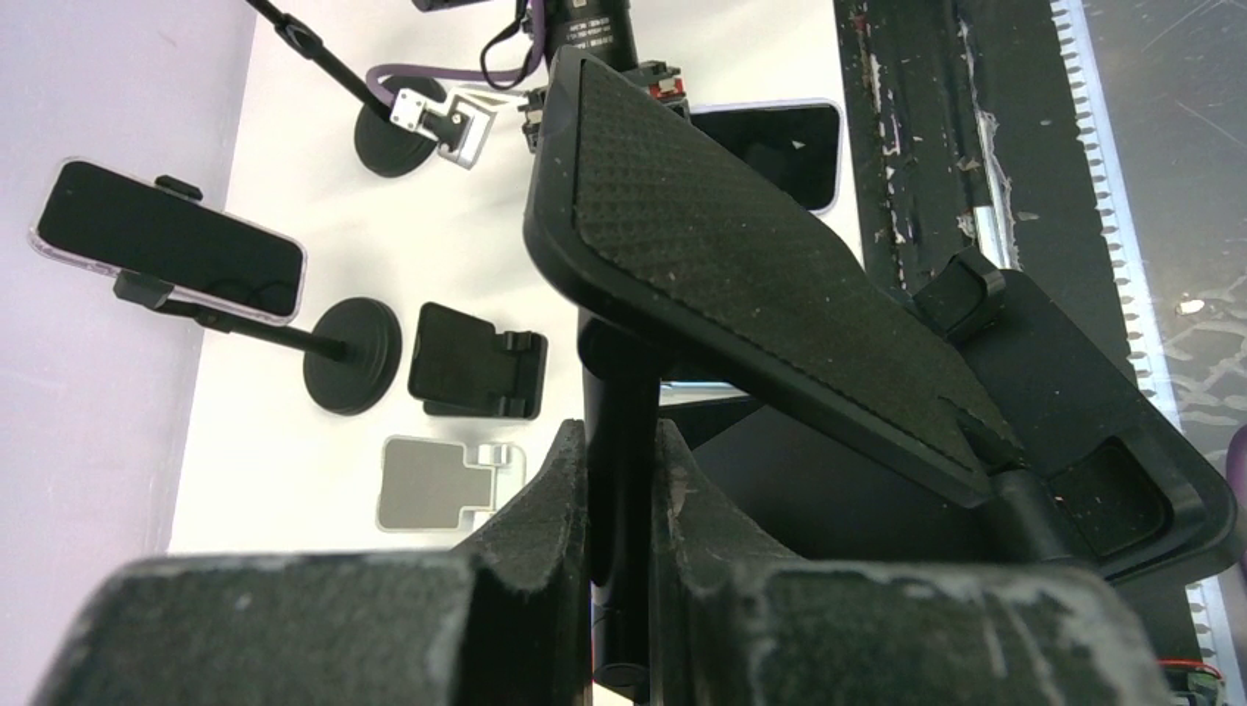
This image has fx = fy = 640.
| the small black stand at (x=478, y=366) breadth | 3 in |
